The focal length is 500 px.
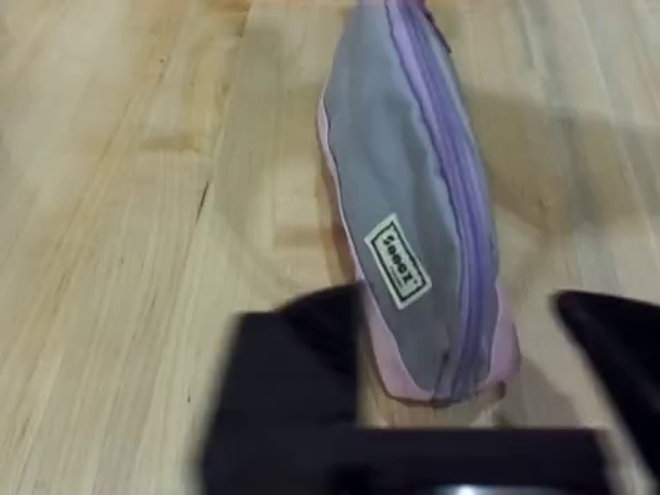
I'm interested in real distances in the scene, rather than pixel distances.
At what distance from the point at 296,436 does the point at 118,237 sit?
21.6 centimetres

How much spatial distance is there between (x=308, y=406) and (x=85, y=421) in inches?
6.79

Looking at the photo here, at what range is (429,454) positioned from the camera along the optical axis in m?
0.09

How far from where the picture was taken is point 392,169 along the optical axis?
0.22 meters

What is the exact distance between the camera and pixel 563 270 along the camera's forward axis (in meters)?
0.29

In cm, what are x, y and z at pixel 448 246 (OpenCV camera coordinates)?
(4.8, 0.0, 19.9)

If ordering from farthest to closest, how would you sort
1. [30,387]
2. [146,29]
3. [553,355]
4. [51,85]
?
1. [146,29]
2. [51,85]
3. [553,355]
4. [30,387]

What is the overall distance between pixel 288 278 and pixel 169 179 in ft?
0.32

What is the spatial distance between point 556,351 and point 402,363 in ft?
0.31

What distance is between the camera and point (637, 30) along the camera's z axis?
0.40m

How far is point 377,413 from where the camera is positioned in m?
0.24

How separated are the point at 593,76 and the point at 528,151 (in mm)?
101

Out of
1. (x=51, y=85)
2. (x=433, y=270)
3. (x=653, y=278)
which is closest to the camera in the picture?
(x=433, y=270)

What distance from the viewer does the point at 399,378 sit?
0.24m

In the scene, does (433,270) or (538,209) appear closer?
(433,270)

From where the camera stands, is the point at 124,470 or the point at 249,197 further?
the point at 249,197

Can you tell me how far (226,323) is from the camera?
0.26 metres

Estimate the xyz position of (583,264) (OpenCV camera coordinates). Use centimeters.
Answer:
(15.0, 1.0, 29.1)

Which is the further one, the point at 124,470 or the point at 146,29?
the point at 146,29

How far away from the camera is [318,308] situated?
145 mm

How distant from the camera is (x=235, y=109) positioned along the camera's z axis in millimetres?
332

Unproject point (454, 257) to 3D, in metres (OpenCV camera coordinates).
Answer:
(0.049, 0.004, 0.196)

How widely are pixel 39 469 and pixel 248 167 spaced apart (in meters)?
0.19
